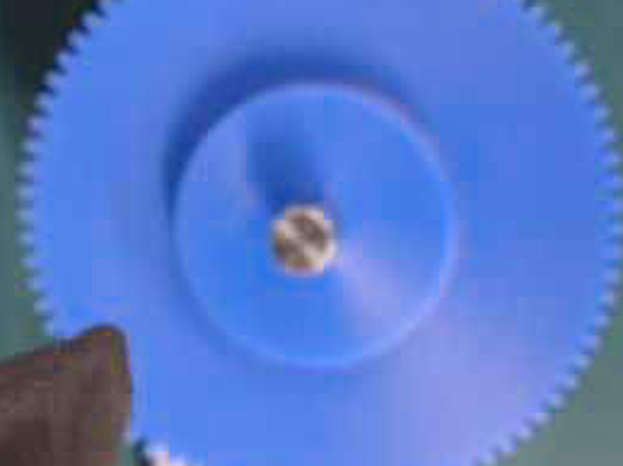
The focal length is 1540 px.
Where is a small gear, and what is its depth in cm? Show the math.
Pixel: (319, 170)
Edge pixels: (22, 210), (621, 210)
Apparent span = 621 − 22 = 599 px
Actual span ≈ 12.3 cm
Depth = focal length × actual span / apparent span = 1540 × 12.3 / 599 = 31.6 cm
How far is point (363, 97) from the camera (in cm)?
30.1
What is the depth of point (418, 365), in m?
0.32
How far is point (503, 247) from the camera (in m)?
0.31
